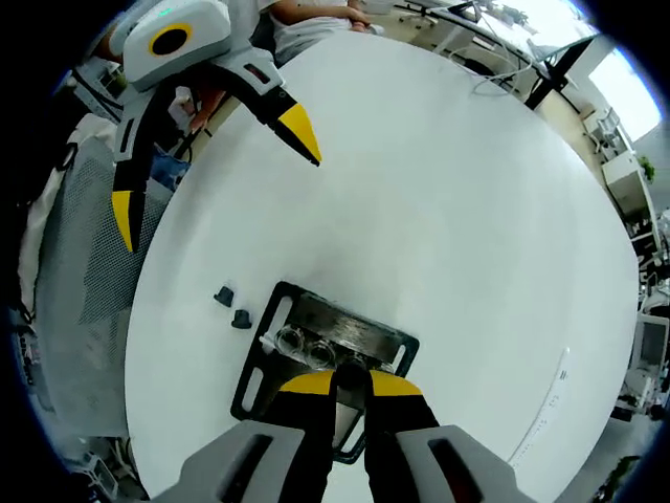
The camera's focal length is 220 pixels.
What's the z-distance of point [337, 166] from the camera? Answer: 8.5 inches.
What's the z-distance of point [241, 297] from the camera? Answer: 7.6 inches.
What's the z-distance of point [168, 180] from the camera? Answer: 9.7 inches.
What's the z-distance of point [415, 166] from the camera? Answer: 8.6 inches.
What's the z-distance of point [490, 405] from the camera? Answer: 7.1 inches.
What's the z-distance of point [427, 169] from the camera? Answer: 8.6 inches.
